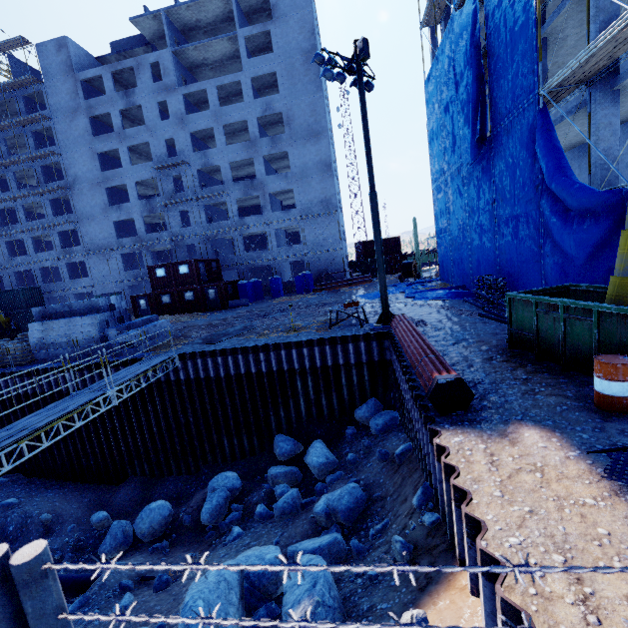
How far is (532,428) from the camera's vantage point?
5.40 metres

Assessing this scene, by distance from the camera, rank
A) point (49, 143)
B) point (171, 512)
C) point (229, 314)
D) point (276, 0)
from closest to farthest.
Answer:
point (171, 512)
point (229, 314)
point (276, 0)
point (49, 143)

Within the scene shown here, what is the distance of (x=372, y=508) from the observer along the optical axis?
8.56 m

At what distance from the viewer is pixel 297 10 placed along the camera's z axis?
3266 cm

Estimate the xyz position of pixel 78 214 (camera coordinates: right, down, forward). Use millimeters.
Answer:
(-29387, -12449, 39647)

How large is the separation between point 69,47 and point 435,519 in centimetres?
5498

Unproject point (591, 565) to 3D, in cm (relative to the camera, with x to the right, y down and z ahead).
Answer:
(272, 246, 315)

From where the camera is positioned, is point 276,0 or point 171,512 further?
point 276,0

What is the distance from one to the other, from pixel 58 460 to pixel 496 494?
20968mm

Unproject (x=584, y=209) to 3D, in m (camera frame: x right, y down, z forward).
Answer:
(7.99, -3.10, 9.46)

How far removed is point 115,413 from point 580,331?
18532 millimetres

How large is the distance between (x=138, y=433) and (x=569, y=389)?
56.9ft

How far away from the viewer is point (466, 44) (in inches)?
635

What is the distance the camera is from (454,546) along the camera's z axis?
5.02 meters

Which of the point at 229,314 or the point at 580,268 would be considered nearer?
the point at 580,268

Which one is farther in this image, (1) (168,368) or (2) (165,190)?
(2) (165,190)

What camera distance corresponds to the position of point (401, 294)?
23.9 m

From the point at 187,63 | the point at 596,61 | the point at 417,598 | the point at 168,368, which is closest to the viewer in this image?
the point at 417,598

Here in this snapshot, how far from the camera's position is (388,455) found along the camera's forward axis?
10016mm

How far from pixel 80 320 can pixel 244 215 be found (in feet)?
106

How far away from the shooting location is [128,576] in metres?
10.3

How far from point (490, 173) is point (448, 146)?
7187 mm

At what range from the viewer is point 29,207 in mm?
43653
